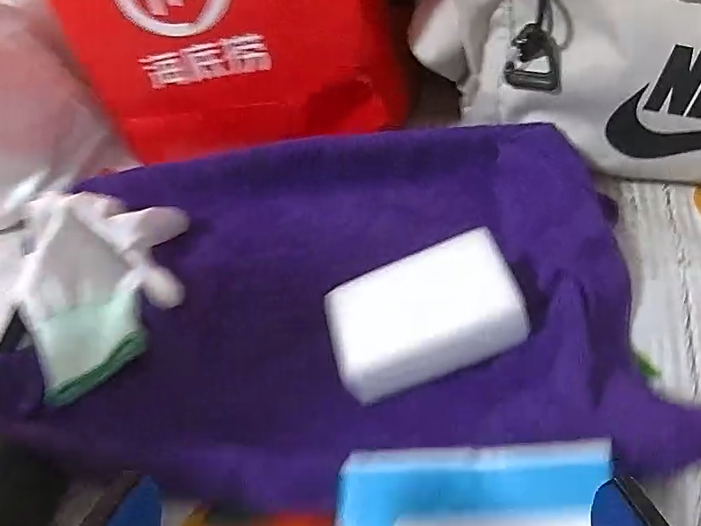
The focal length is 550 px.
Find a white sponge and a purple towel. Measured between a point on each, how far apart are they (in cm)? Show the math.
White sponge: pixel (445, 309), depth ≈ 22.9 cm
Purple towel: pixel (238, 410), depth ≈ 26.3 cm
Offset in the image plane ≈ 10.9 cm
Depth offset = 26.3 − 22.9 = 3.4 cm
Distance = √(offset in the image plane² + depth offset²) = √(10.9² + 3.4²) = 11.4 cm
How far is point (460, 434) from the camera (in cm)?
22.8
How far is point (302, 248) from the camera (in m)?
0.321
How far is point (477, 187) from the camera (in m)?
0.304
